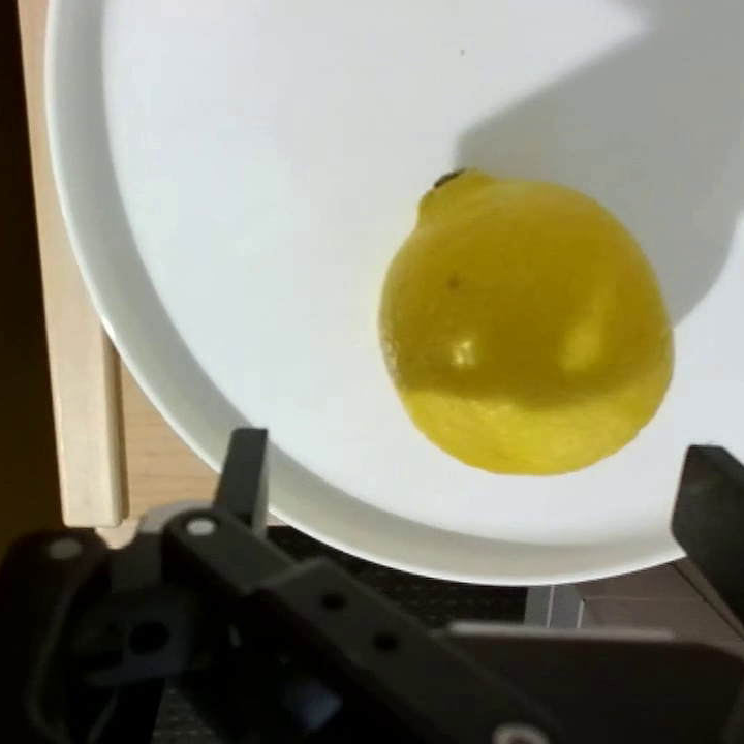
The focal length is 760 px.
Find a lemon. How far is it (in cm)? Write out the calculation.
Location: (526, 331)
Endpoints: (380, 302), (672, 355)
Span in pixels = √((672 − 380)² + (355 − 302)²) = 297 px
Real span ≈ 6.5 cm
Depth = focal length × real span ÷ span in pixels = 760 × 6.5 ÷ 297 = 16.6 cm
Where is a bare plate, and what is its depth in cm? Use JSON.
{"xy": [261, 207], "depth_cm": 20.0}
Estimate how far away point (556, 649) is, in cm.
9.5
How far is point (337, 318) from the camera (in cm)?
21.1
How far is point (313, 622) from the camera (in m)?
0.087
